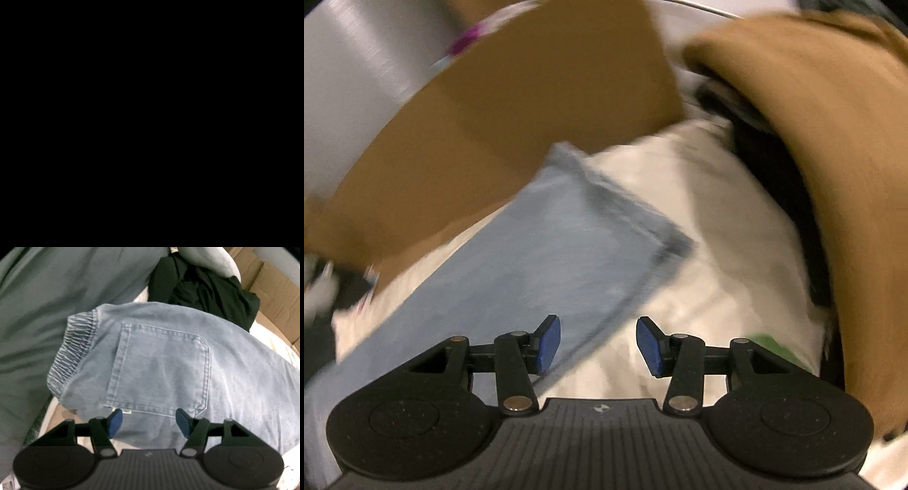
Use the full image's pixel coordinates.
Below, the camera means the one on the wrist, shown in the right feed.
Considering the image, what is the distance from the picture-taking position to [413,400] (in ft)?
0.157

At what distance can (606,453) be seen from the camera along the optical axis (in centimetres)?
4.2

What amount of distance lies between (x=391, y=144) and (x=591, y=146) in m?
0.305

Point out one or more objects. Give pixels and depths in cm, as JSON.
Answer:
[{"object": "white cloth", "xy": [719, 233], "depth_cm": 21.5}]

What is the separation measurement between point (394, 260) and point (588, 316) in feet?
1.805

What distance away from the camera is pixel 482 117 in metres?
0.280

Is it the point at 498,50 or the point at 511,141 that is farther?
the point at 511,141

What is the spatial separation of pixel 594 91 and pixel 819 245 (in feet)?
0.833

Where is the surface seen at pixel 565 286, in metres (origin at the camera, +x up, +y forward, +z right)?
(-0.031, 0.256, -0.033)

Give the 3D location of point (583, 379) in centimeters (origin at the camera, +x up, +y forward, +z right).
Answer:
(-9.7, 19.9, -1.4)

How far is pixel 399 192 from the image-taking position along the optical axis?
1.285 ft

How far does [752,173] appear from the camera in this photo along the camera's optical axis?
8.94 inches

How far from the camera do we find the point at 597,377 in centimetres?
19.5

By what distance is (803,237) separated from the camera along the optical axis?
17.2 cm

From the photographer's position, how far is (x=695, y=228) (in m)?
0.227

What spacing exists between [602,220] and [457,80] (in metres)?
0.219

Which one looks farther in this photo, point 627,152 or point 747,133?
point 627,152

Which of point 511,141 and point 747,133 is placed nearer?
point 747,133
